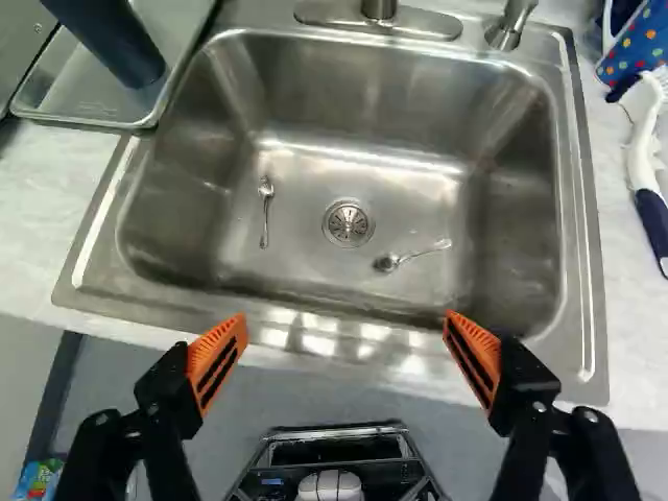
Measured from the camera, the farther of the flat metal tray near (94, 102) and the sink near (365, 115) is the sink.
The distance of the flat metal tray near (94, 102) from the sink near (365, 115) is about 428 millimetres.
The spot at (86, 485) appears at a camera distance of 78 millimetres.
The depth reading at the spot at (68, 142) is 333 millimetres.
